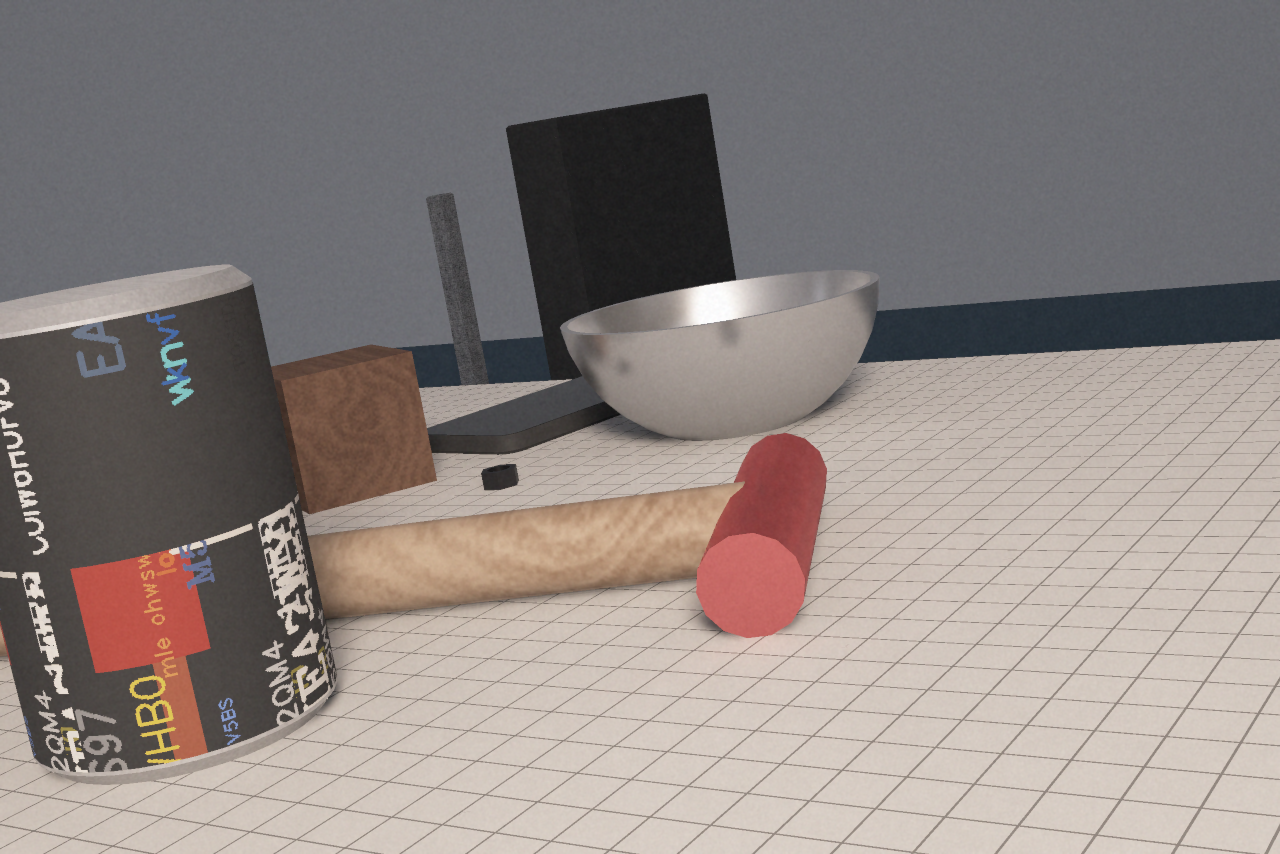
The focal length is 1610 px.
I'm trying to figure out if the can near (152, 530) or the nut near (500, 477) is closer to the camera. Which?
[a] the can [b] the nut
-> a
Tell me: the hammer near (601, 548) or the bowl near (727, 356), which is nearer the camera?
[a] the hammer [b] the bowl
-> a
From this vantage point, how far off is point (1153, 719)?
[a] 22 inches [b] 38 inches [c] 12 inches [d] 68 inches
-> c
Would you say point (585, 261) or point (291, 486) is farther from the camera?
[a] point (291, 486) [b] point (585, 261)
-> b
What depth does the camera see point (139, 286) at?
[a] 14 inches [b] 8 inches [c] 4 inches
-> a
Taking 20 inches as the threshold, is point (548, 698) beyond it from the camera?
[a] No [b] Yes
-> a
